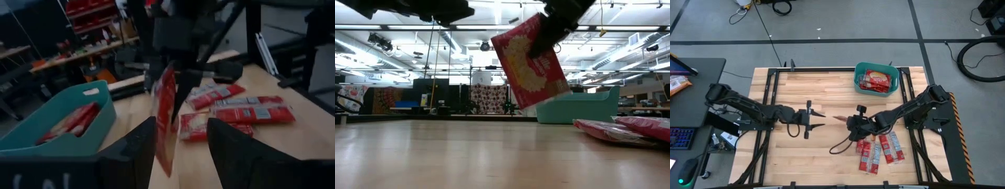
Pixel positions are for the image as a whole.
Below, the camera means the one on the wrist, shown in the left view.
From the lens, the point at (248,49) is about 0.625 m away.
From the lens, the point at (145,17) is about 0.487 m away.
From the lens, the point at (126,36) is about 2.745 m away.
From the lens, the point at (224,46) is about 3.375 m away.
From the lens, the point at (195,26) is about 0.185 m away.
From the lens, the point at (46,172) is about 0.034 m away.
